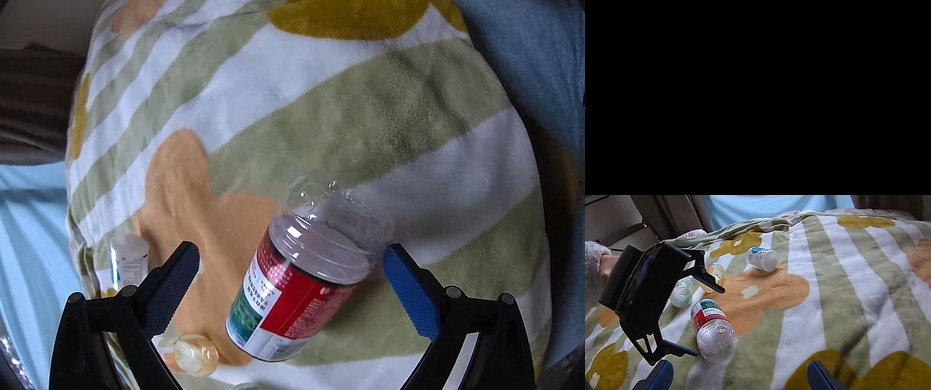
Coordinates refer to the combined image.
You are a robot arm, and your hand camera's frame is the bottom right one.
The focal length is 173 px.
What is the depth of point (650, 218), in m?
1.121
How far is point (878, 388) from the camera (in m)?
0.139
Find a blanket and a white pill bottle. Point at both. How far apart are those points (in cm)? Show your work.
Blanket: pixel (851, 305), depth ≈ 23.9 cm
White pill bottle: pixel (763, 258), depth ≈ 42.8 cm
Offset across the image ≈ 17.7 cm
Depth offset = 42.8 − 23.9 = 18.9 cm
Total distance = √(offset across the image² + depth offset²) = √(17.7² + 18.9²) = 25.9 cm
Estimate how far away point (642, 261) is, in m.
0.148
